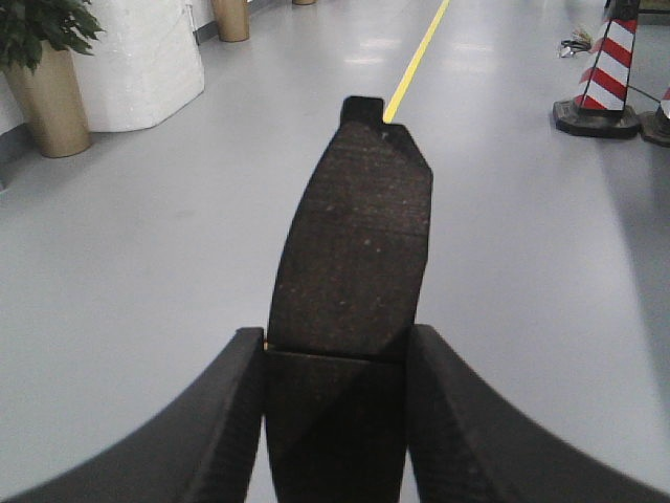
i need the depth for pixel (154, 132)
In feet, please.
9.0 ft

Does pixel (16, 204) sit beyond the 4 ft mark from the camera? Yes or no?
yes

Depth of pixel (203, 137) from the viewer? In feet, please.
8.7 ft

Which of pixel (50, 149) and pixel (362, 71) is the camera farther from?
pixel (362, 71)

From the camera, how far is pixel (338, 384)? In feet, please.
0.4 ft

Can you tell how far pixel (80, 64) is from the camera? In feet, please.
8.3 ft

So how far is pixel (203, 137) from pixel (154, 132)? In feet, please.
0.9 ft

